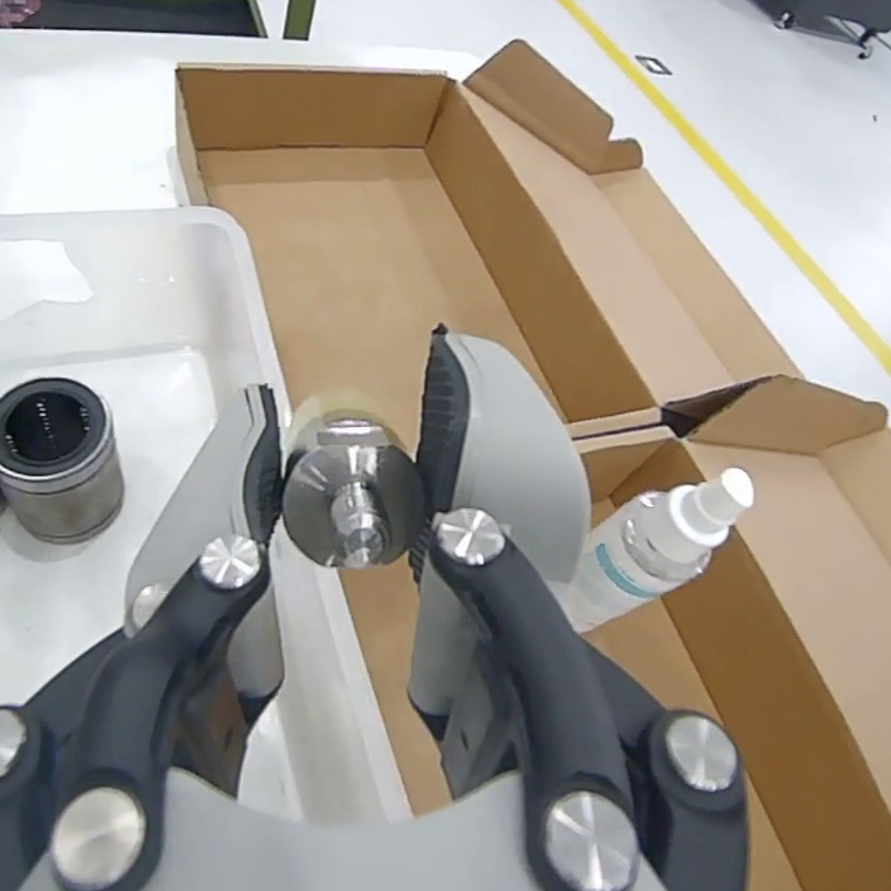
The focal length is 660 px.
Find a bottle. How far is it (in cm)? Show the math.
Position in the image: (655, 538)
Edge pixels: (634, 497), (678, 585)
Apparent size = sqrt((678 - 634)^2 + (585 - 497)^2) = 98 px
Physical size ≈ 4.0 cm
Distance from the camera = focal length * physical size / apparent size = 660 * 4.0 / 98 = 26.9 cm
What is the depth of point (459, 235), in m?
0.501
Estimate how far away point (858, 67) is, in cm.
308.1
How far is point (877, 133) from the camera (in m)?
2.611
